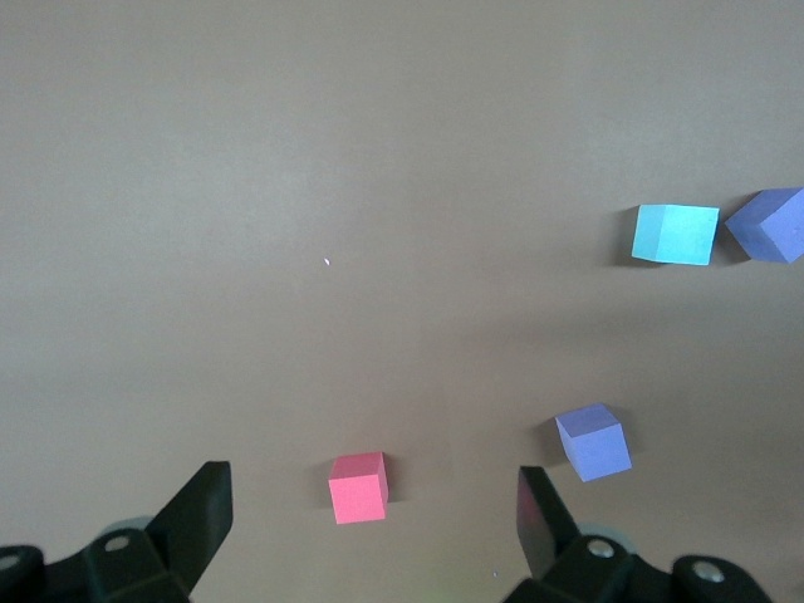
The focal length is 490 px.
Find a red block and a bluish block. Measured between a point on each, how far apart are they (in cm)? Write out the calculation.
Red block: pixel (358, 484), depth ~ 57.6 cm
Bluish block: pixel (593, 439), depth ~ 55.8 cm
Difference across the image ~ 27.8 cm
Depth difference = 57.6 - 55.8 = 1.8 cm
Distance = sqrt(difference across the image**2 + depth difference**2) = sqrt(27.8**2 + 1.8**2) = 27.9 cm
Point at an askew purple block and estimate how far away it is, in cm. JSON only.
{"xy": [769, 225], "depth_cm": 51.5}
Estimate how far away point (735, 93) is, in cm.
54.8
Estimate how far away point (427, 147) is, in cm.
56.2
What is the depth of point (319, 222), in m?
0.578
